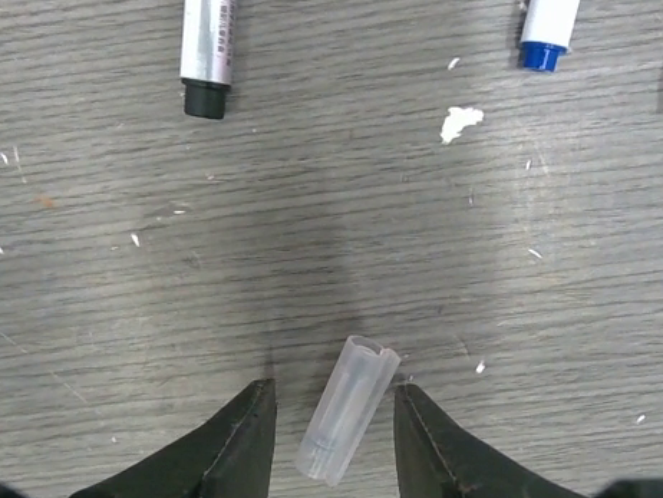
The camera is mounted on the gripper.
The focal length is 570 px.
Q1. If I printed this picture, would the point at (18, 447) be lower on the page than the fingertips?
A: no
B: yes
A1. B

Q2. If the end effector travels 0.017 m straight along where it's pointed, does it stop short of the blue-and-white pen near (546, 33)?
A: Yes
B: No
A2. A

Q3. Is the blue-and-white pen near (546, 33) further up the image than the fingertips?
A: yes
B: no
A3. A

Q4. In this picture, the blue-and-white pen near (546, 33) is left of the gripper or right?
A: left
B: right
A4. B

